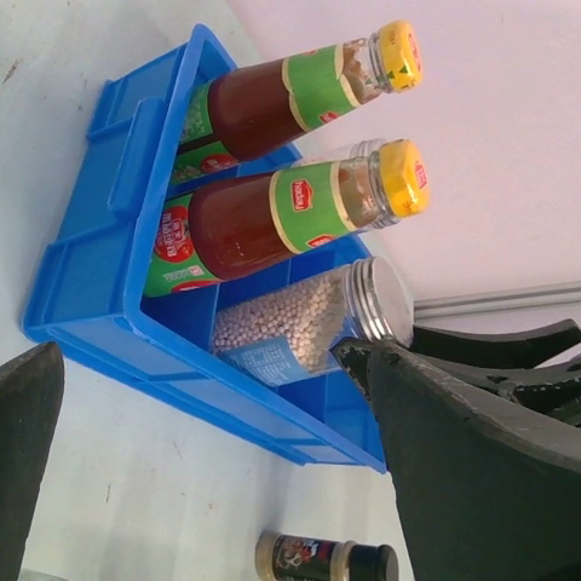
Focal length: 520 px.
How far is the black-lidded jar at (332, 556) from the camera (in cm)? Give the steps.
Physical span ≈ 11.1 cm
Endpoints: (256, 556), (396, 556)
Span in the image = 396 - 256 = 140 px
Distance from the camera = focal length × physical span / span in the image = 520 × 11.1 / 140 = 41.2 cm
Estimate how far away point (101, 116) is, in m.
0.336
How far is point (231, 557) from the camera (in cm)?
39.7
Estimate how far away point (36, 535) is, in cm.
26.6
